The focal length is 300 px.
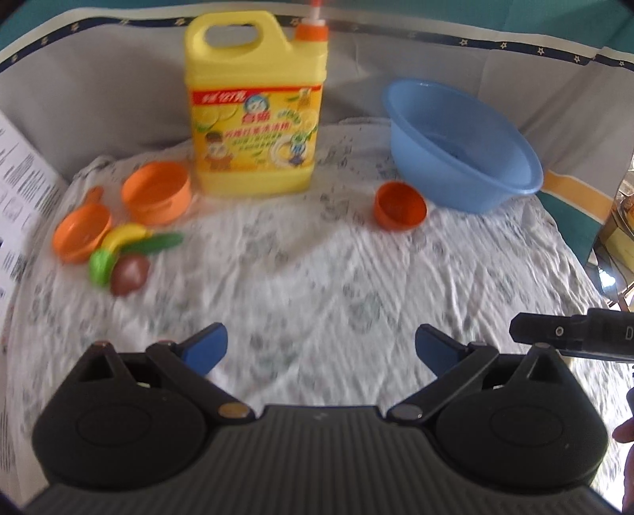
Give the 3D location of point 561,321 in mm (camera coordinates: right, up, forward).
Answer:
(137, -38, 121)

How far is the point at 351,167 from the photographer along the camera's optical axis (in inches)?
16.13

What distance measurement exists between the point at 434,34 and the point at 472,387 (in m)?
0.498

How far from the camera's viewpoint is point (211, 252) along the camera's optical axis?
0.985 feet

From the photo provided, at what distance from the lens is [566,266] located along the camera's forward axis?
34.8 centimetres

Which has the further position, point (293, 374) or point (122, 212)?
point (122, 212)

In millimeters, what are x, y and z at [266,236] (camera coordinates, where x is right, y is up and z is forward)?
(-59, 20, 324)

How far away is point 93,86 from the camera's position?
31.2cm

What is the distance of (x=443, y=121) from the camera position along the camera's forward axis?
0.472 m

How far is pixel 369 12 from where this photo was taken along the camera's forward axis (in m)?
0.323

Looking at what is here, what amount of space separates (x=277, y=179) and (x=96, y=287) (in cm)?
25.0

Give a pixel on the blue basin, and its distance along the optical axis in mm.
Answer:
(464, 147), 489 mm

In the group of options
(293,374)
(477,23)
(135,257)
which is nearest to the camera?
(293,374)

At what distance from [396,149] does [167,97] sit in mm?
362

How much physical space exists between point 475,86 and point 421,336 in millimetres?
518

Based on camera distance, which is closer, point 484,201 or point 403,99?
point 484,201

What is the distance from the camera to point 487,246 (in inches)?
14.06

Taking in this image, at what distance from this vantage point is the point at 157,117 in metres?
0.389
